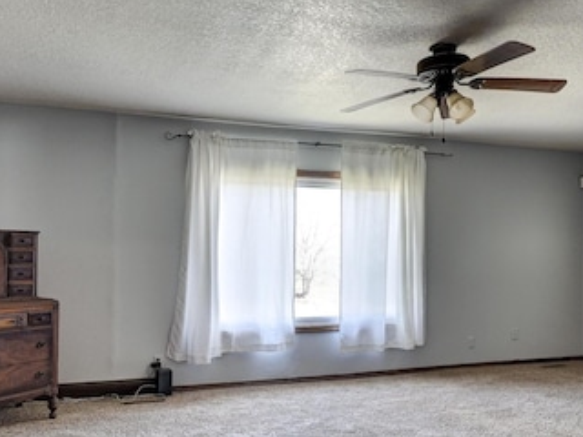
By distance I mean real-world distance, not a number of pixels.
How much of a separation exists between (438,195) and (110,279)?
3.31 meters

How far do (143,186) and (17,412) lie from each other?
2.04 meters

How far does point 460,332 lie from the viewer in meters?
5.97

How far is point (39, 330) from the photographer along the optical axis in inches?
162

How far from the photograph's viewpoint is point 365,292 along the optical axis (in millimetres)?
5520

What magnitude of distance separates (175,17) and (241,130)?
2.39 m

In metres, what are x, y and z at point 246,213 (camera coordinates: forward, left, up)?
(5.22, 0.39, 0.03)

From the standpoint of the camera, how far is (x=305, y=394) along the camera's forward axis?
486cm

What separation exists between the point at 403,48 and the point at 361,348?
10.1ft

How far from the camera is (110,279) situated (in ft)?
16.2

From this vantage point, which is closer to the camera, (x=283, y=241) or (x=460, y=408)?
(x=460, y=408)

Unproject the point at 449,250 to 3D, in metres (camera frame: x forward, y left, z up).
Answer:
(5.98, -1.65, -0.34)

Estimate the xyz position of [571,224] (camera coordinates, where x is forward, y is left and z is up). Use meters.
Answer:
(6.51, -3.20, -0.08)

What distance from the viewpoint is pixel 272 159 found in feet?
17.5

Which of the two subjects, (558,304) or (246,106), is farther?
(558,304)

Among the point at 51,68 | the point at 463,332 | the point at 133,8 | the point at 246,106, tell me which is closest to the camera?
the point at 133,8

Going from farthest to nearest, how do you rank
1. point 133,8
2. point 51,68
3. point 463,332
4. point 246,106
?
point 463,332 > point 246,106 > point 51,68 > point 133,8

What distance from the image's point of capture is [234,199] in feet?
17.1

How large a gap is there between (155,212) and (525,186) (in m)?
3.99

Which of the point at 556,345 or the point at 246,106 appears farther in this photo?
the point at 556,345

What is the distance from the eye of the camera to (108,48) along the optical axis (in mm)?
3493

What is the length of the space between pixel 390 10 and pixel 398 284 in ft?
10.6

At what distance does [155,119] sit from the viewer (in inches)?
204
